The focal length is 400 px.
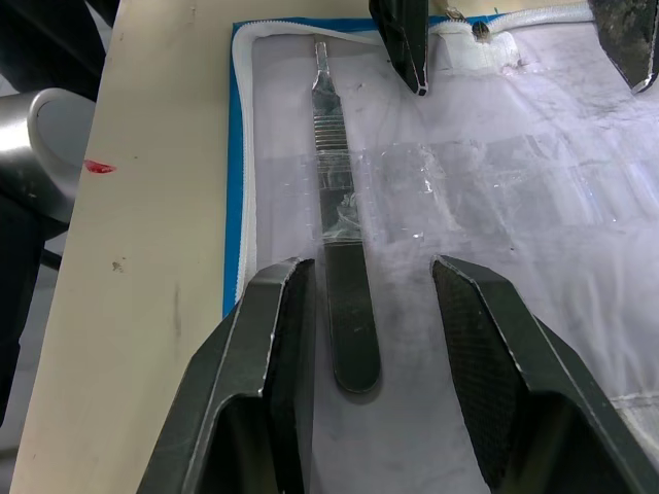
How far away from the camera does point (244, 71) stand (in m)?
0.134

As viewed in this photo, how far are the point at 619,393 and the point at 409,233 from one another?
0.061 m

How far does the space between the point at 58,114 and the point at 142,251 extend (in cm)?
20.3

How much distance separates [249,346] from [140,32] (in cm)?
14.1

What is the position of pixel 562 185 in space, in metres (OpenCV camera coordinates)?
(0.068, -0.017, 0.116)

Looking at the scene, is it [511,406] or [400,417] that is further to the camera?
[400,417]

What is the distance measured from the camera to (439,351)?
0.095m

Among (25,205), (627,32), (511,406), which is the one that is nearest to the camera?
(511,406)

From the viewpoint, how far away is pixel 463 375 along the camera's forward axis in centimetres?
7.8

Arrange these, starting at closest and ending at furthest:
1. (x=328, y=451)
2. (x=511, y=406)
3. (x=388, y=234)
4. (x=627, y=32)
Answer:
(x=511, y=406) < (x=328, y=451) < (x=388, y=234) < (x=627, y=32)

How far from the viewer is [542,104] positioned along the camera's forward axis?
5.15 inches

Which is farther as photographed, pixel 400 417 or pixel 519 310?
pixel 400 417

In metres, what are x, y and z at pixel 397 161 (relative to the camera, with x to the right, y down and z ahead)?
(0.020, -0.025, 0.120)

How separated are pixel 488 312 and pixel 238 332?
0.041 meters

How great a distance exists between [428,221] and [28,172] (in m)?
0.240

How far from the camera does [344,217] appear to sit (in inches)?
4.38

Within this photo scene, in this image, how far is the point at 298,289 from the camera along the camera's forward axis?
3.11 inches

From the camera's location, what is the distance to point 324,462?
8.3cm

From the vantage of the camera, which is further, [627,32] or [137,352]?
[627,32]

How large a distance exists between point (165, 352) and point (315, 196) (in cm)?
5.6

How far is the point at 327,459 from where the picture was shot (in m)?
0.084

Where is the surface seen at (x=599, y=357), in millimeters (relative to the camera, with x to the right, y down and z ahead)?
(64, 27, 96)

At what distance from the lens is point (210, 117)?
0.129m
